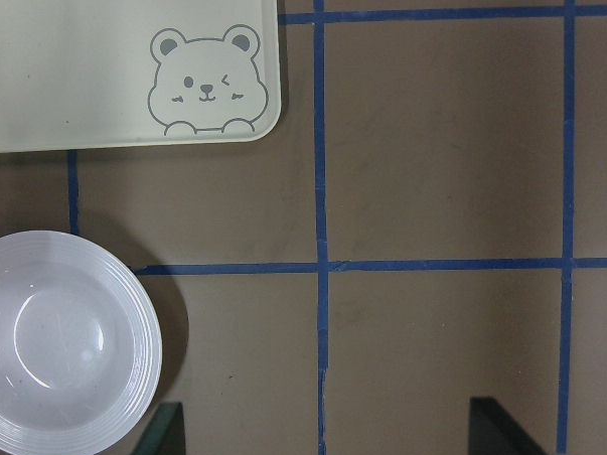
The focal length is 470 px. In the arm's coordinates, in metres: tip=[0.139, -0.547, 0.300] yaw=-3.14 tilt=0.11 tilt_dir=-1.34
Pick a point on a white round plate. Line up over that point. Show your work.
White round plate: pixel (63, 339)
Going straight down, the gripper lands at: (310, 299)
Offset right in the image ≈ -0.247 m
Offset up in the image ≈ -0.037 m
Image right, in the arm's axes = (cos(yaw), sin(yaw)) = (cos(-3.14), sin(-3.14)) = (-1.000, -0.002)
Image up, in the arm's axes = (-sin(yaw), cos(yaw)) = (0.002, -1.000)
Move = offset right × image right + offset up × image up = -0.247 × (-1.000, -0.002) + (-0.037) × (0.002, -1.000) = (0.247, 0.037) m
Target = tip + move = (0.139, -0.547) + (0.247, 0.037) = (0.386, -0.510) m
Distance to move = √(0.247² + 0.037²) = 0.250 m
Lined up before moving (within 0.02 m)? 0.250 ≥ 0.02, so no
